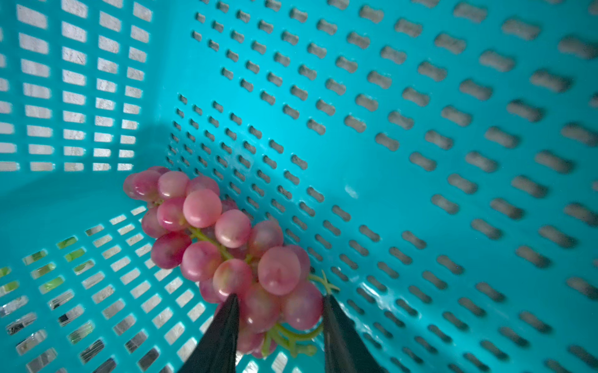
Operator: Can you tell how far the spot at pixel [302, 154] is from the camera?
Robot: 11.3 centimetres
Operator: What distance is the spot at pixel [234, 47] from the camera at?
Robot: 11.8 centimetres
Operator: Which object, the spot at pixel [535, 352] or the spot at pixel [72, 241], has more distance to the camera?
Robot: the spot at pixel [72, 241]
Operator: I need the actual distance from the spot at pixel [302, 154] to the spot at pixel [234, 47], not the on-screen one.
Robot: 6.9 centimetres
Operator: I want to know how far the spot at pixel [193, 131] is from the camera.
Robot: 14.5 centimetres
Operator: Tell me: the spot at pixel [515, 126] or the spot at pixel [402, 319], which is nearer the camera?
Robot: the spot at pixel [515, 126]
